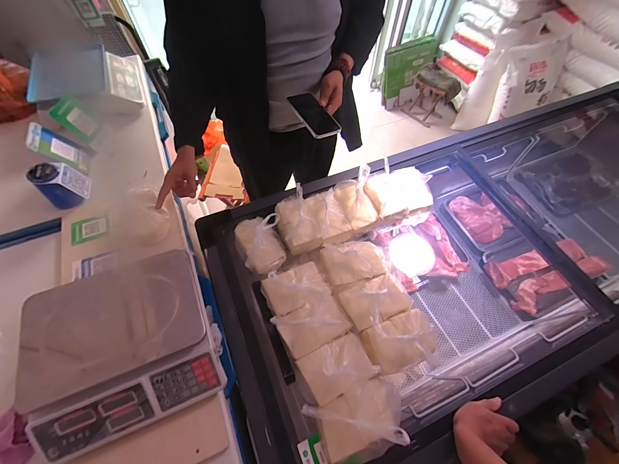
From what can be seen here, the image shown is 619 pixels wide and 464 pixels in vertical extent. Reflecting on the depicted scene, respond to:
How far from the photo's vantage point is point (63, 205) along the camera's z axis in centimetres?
81.7

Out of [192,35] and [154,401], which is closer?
[154,401]

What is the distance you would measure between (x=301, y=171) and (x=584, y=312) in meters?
1.101

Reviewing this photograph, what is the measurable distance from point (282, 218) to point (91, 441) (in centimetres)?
63.5

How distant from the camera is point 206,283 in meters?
0.756

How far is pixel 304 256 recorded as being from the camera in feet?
3.292

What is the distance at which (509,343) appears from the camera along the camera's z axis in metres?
1.002

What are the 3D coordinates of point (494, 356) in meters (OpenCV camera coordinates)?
(0.640, 0.432, 0.955)

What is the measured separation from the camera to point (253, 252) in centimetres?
76.5

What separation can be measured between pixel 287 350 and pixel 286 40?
0.742 m

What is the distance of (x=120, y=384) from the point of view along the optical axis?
1.694 feet

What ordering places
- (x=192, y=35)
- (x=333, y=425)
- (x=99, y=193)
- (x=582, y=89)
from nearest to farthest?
(x=333, y=425) → (x=192, y=35) → (x=99, y=193) → (x=582, y=89)

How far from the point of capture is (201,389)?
56.0 cm

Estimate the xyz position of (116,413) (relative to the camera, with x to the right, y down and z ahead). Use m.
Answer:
(-0.361, 0.339, 0.517)

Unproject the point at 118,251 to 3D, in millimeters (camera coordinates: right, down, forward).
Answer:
(-510, 52, 739)

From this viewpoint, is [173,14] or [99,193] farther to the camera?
[99,193]

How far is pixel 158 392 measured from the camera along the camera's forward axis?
538 millimetres

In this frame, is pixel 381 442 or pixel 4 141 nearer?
pixel 381 442

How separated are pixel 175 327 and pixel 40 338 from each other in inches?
9.28

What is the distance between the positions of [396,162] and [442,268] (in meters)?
0.551

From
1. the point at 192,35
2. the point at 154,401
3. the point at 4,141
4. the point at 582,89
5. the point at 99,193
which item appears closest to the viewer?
the point at 154,401

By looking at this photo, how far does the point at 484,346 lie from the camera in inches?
42.24

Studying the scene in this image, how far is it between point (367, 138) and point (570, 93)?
1439 millimetres
